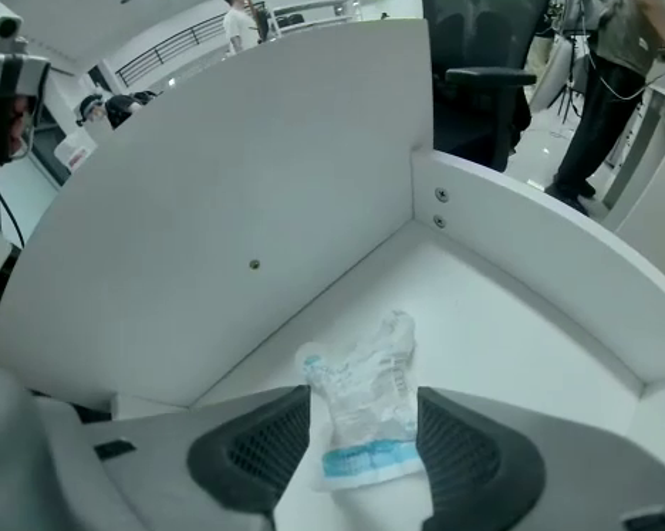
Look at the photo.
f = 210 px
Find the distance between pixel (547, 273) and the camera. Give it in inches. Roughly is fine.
It's 5 in away.
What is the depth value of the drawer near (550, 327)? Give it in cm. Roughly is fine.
12 cm.
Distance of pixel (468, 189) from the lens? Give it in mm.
Approximately 152 mm.
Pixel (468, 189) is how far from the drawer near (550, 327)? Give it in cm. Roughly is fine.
Best guess: 14 cm.
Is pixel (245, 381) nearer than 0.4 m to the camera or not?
yes
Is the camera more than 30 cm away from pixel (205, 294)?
no
